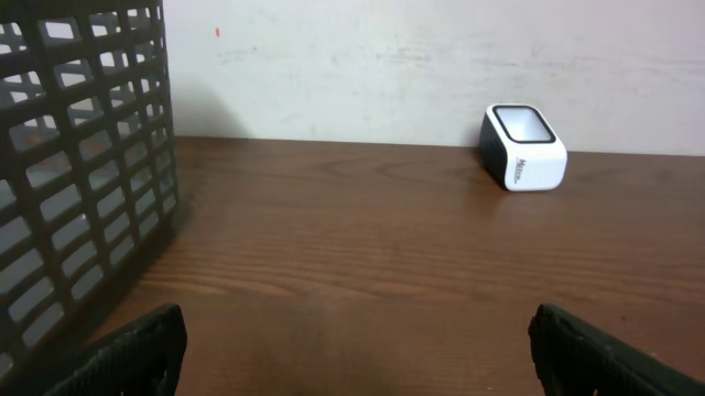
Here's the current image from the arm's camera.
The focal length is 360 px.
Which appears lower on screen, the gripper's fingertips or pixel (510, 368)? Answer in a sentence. Pixel (510, 368) is lower in the photo.
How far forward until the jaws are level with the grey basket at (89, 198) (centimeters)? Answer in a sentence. Depth-wise, along the approach, the grey basket at (89, 198) lies in front of the fingers by 14.2 cm.
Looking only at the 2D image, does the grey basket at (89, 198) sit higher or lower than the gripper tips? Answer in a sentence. The grey basket at (89, 198) is higher in the 2D image.
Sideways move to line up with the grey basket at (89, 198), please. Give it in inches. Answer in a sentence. The side-to-side move that centers the gripper on the grey basket at (89, 198) is 7.0 in left.
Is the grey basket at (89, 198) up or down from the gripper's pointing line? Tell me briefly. Shift down.
